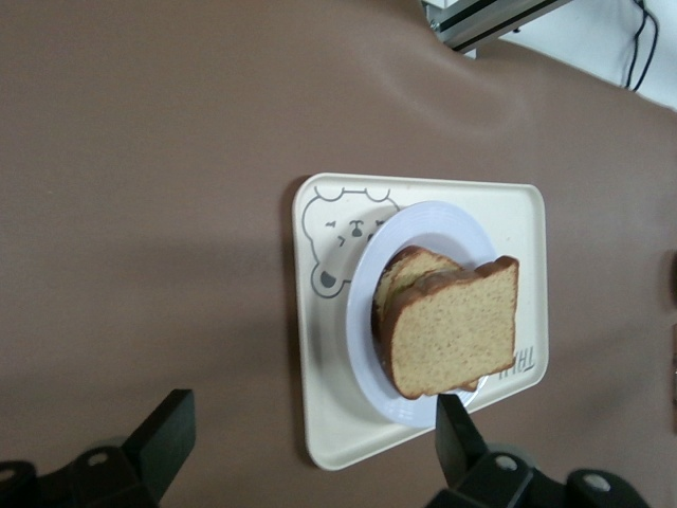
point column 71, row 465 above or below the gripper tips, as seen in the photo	below
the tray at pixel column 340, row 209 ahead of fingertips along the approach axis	226 millimetres
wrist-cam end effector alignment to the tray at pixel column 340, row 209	right by 8 millimetres / up by 89 millimetres
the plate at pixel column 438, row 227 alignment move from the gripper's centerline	right by 107 millimetres / up by 72 millimetres
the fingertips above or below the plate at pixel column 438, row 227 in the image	below
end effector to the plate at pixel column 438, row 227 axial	257 millimetres
